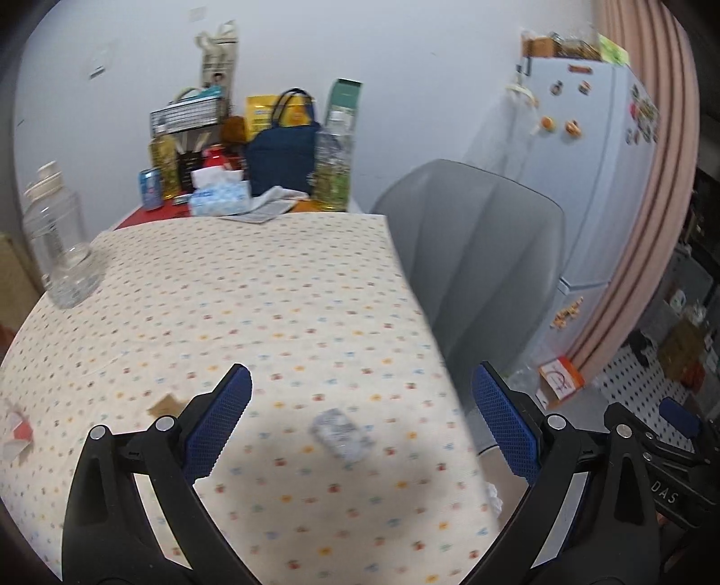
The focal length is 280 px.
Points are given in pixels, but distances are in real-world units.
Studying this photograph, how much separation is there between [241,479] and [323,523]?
7.1 cm

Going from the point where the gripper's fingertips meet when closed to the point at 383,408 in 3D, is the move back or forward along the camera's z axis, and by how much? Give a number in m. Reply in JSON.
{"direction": "forward", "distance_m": 0.105}

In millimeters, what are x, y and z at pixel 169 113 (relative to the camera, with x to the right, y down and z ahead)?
(-607, -559, 592)

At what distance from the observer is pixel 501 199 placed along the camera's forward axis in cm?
54.2

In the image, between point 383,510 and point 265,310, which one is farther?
point 265,310

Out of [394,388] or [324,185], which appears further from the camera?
[324,185]

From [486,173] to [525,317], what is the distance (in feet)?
1.195

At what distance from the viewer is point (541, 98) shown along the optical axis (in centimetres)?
71.9

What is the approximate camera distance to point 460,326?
0.619 m

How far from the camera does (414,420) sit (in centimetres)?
22.6

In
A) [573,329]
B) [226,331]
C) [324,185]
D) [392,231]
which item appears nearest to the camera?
[226,331]

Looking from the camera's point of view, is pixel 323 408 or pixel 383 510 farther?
pixel 323 408

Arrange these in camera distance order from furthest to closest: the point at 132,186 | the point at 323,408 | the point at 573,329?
1. the point at 573,329
2. the point at 132,186
3. the point at 323,408

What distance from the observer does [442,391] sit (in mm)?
255

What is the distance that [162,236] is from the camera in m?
0.461

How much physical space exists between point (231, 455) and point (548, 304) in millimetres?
509

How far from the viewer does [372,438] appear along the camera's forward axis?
0.210 m

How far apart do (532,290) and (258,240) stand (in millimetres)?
507

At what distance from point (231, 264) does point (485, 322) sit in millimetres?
500

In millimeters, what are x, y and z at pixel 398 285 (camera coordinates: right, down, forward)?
(56, -4, 403)

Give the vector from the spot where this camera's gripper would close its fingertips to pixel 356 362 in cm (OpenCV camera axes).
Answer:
(-0.3, 4.1, 14.7)

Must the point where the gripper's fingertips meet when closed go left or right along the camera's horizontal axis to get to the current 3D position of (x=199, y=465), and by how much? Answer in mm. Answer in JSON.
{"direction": "left", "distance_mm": 47}

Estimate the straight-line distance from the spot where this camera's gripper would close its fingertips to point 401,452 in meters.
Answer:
0.128

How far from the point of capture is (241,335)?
28.7 cm

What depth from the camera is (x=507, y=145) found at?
95.9 cm

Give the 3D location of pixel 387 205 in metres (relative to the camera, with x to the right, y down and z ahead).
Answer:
(0.068, -0.202, 0.657)

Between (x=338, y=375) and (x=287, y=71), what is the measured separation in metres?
0.972
